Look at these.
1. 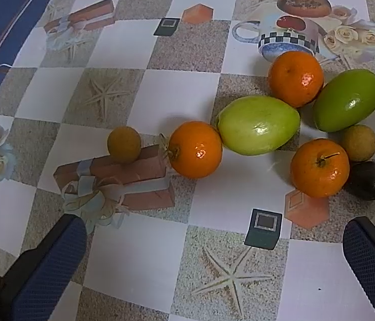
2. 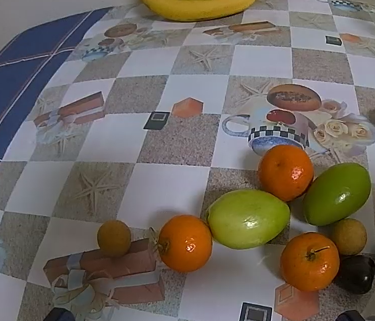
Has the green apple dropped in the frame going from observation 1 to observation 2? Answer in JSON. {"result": "yes"}
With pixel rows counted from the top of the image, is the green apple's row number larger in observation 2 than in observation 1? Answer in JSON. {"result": "yes"}
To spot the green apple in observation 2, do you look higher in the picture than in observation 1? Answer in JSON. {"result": "no"}
